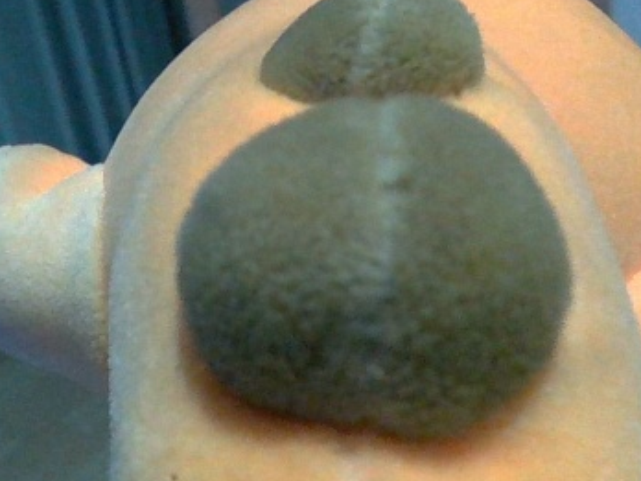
### Is distance camera to the surface at (315, 341) smaller than 4 centimetres? (yes/no)
no

### The surface at (315, 341) and the surface at (177, 321): distance?
Somewhere around 1.8 centimetres.

### So is the surface at (282, 328) further from the camera than 3 centimetres, would you say? (yes/no)
yes

### Camera-to-surface at (177, 321) range?
It's 7.6 centimetres away.

### What distance separates the surface at (293, 174) from the camera?
The camera is 7.1 centimetres from the surface at (293, 174).

### how far is it the surface at (325, 91) to the surface at (282, 328)
My estimate is 2.6 centimetres.

### Tell me how far it is between the surface at (500, 222) and the surface at (293, 174).
2.0 centimetres or so.

